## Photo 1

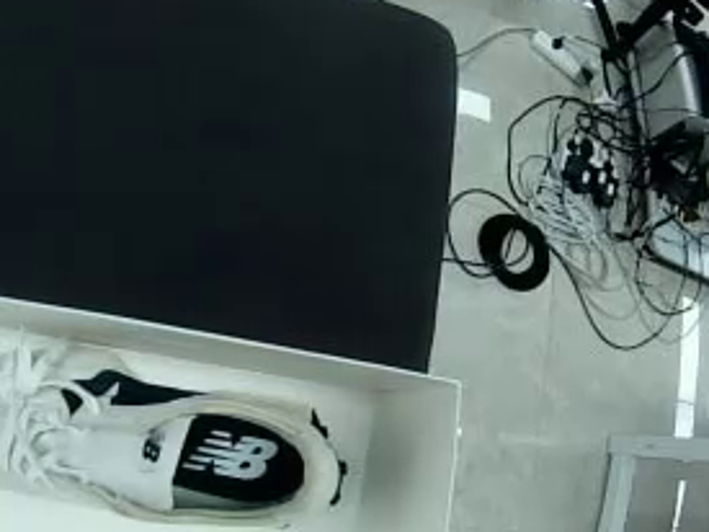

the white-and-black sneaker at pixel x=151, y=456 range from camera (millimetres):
260
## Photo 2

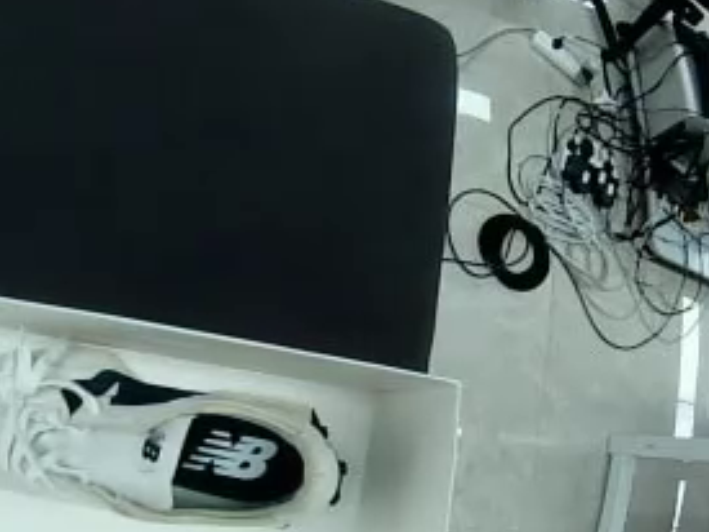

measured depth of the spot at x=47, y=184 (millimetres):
392
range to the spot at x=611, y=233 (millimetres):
1462
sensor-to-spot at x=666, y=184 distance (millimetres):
1451
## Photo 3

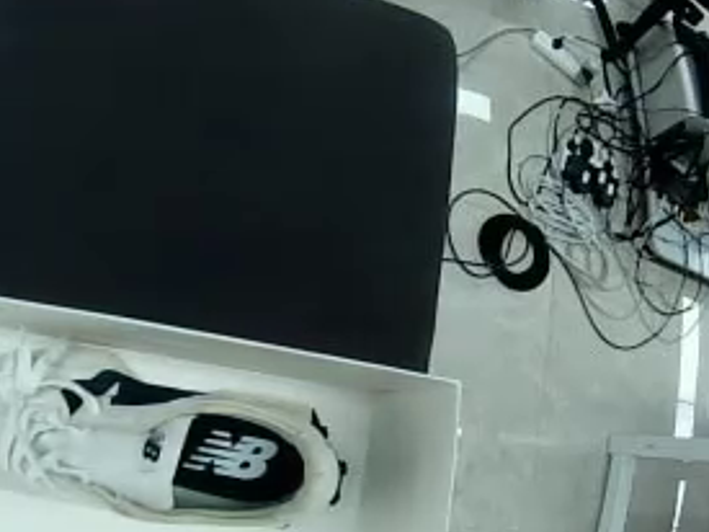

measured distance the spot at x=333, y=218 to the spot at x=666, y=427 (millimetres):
1428
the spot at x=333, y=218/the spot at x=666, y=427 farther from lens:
spot at x=666, y=427
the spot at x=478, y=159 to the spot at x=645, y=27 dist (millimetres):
806
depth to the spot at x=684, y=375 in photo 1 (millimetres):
1444
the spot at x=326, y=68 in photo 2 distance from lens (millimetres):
480
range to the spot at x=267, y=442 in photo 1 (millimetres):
340
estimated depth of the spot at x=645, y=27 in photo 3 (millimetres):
1447
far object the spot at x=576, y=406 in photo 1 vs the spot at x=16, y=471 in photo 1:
spot at x=576, y=406 in photo 1
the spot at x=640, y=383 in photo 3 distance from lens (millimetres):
1388
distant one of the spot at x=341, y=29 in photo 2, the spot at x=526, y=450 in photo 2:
spot at x=526, y=450 in photo 2
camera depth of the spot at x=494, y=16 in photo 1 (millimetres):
1604
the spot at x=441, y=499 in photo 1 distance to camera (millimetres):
267
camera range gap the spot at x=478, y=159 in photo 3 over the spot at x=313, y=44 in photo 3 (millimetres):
931
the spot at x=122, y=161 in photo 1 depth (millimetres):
411
